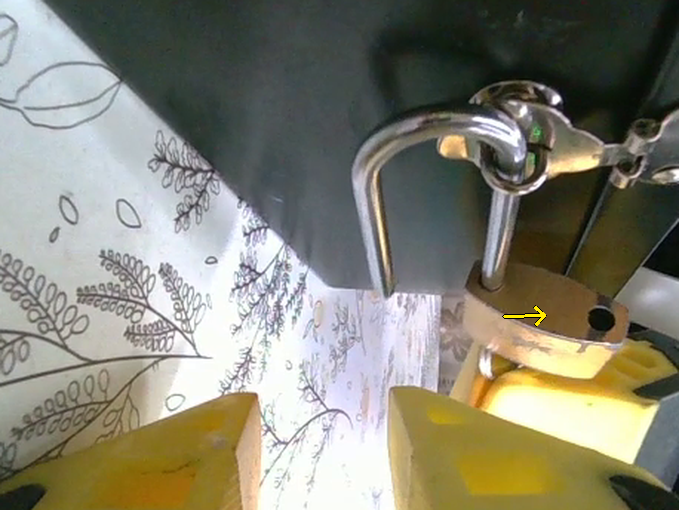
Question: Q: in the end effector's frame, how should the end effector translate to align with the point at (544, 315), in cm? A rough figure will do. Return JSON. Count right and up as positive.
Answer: {"right_cm": 5, "up_cm": 0}

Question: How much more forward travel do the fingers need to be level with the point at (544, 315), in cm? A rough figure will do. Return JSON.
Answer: {"result_cm": 3}

